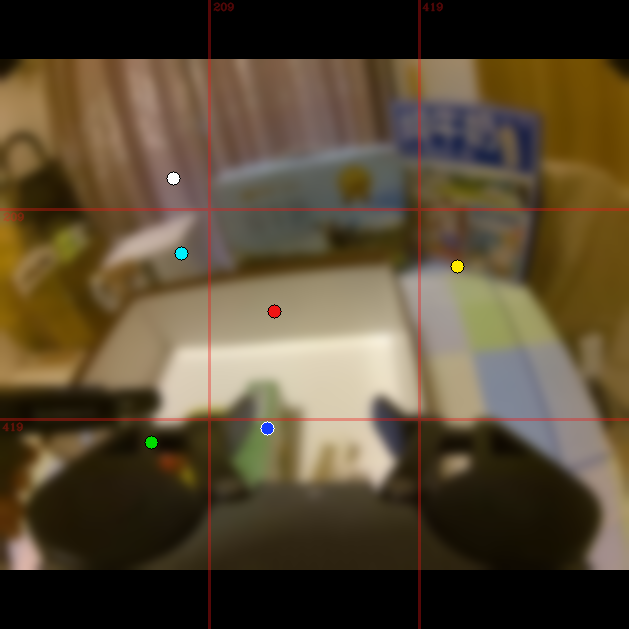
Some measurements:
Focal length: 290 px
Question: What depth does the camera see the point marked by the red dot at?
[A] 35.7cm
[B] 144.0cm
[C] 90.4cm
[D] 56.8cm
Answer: A

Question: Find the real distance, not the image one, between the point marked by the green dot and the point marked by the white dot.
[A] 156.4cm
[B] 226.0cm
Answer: A

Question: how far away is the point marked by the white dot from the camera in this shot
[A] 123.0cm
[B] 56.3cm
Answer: A

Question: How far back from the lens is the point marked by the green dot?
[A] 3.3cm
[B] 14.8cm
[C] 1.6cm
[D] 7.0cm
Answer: D

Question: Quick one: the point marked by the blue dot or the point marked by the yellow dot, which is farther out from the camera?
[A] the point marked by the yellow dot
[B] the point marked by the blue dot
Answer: A

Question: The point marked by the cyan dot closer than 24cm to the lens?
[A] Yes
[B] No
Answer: B

